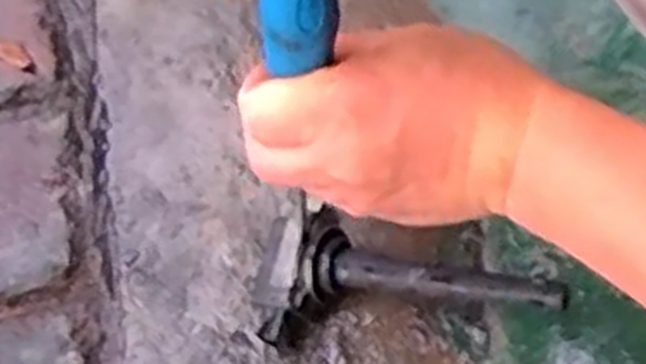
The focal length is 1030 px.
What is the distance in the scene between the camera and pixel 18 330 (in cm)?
56.4

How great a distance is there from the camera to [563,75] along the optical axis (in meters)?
0.568

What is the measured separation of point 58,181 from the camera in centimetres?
59.2

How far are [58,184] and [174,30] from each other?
0.114 metres

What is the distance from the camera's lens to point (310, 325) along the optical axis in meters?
0.550

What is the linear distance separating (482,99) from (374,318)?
0.660 feet

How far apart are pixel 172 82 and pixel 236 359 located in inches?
6.65

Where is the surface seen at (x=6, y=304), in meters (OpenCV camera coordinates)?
(-0.173, 0.067, 0.570)

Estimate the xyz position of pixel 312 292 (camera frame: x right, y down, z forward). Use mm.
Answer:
(-5, 56, 524)

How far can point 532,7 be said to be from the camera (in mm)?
586

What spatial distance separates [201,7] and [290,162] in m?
0.246

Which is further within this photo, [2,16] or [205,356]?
[2,16]

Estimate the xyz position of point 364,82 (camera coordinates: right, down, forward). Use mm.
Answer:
(16, -37, 384)

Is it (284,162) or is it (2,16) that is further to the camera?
(2,16)

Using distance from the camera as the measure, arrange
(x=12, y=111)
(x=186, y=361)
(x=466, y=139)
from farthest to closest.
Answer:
(x=12, y=111) > (x=186, y=361) > (x=466, y=139)

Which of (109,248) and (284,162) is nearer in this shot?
(284,162)

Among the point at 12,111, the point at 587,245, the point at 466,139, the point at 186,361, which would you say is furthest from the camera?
the point at 12,111

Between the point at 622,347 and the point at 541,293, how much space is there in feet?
0.209

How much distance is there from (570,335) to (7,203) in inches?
12.50

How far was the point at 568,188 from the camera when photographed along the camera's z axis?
0.356 metres

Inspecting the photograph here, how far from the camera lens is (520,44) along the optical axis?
1.906ft

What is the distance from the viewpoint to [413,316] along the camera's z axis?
54.8cm

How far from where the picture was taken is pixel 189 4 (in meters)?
0.628
